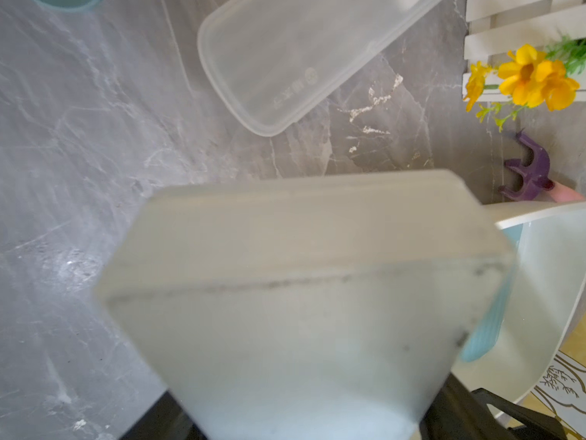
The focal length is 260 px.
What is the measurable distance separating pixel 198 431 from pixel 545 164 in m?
0.446

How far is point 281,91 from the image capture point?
0.630ft

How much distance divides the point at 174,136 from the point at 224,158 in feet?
0.113

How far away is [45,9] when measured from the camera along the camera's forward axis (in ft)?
0.472

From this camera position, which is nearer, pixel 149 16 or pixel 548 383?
pixel 149 16

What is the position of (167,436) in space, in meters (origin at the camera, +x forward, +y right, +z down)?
(0.065, -0.030, 0.049)

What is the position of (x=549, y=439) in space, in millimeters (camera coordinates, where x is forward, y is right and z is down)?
(228, 244, 196)

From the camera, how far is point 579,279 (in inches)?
11.89

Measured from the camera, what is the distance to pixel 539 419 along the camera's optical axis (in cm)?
23.3

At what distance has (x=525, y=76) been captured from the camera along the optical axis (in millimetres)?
157

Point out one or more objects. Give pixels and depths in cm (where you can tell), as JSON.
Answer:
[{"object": "pencil case", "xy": [301, 293]}, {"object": "clear tray", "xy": [293, 57]}, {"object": "light blue case", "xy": [489, 333], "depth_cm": 37.2}]

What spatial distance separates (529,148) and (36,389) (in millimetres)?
539

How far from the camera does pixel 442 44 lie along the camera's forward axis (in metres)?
0.223

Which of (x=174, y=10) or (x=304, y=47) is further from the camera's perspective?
(x=304, y=47)

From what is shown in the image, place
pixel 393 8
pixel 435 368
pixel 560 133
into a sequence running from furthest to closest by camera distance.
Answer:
1. pixel 560 133
2. pixel 393 8
3. pixel 435 368

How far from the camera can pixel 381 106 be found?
0.222m

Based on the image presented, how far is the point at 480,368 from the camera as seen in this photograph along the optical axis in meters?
0.377

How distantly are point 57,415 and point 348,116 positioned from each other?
1.049ft
